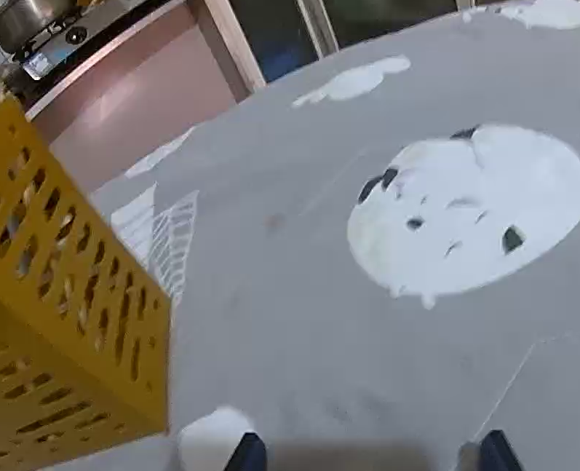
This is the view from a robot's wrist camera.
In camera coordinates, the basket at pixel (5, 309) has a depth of 11.5 cm.
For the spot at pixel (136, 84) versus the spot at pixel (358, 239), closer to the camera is the spot at pixel (358, 239).
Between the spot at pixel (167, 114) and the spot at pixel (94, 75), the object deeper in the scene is the spot at pixel (167, 114).
